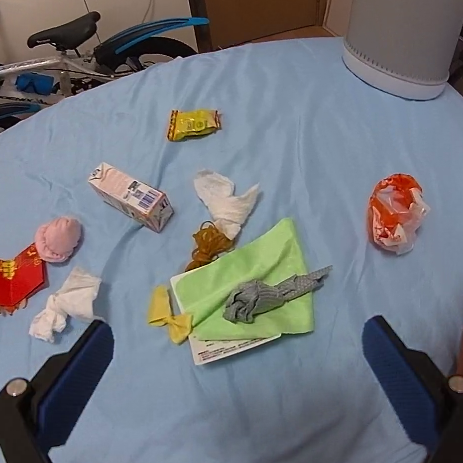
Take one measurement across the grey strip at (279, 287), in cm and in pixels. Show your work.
Physical size ≈ 11.0 cm
Edge pixels: (222, 315), (311, 272)
Apparent size = √((311 - 222)² + (315 - 272)²) = 99 px
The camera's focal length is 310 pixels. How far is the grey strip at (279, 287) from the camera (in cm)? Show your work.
Distance = focal length × physical size / apparent size = 310 × 11.0 / 99 = 34.4 cm
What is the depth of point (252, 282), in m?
0.329
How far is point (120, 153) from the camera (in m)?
0.480
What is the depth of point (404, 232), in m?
0.317
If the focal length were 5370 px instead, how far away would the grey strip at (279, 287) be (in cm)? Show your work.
Distance = focal length × physical size / apparent size = 5370 × 11.0 / 99 = 596.7 cm
